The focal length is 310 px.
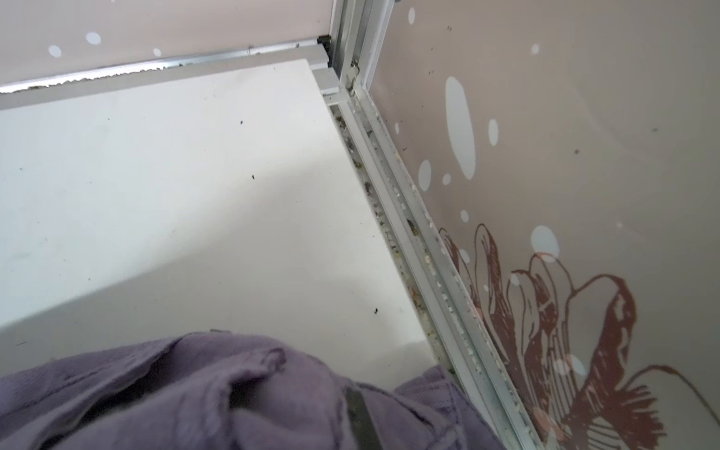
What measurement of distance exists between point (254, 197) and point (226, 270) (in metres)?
0.051

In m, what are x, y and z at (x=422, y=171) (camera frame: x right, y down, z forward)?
(0.054, -0.044, 0.284)

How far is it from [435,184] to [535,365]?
14.2cm

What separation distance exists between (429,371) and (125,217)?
0.698ft

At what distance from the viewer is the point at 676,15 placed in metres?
0.116

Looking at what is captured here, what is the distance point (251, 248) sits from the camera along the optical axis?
0.656 ft

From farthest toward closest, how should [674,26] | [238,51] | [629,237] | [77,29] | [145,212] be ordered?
[238,51] > [77,29] > [145,212] > [629,237] > [674,26]

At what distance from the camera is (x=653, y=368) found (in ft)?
0.500

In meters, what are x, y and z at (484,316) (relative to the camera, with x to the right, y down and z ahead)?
(0.099, 0.069, 0.262)

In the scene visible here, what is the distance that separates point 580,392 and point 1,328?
0.328 m

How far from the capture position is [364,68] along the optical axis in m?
0.318

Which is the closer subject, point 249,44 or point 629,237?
point 629,237

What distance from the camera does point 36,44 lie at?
0.211 m

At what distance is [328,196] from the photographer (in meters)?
0.227

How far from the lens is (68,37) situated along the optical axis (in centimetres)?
21.7

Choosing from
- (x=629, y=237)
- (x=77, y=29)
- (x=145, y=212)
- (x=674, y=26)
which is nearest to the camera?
(x=674, y=26)

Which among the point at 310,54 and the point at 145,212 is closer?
the point at 145,212

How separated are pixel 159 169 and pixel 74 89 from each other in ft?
0.310

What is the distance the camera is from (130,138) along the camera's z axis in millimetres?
208

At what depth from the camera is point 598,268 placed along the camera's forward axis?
0.533 ft

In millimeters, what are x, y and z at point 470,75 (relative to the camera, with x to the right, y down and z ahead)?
(68, -87, 205)

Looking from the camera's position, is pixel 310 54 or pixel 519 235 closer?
pixel 519 235

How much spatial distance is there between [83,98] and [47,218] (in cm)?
9.0
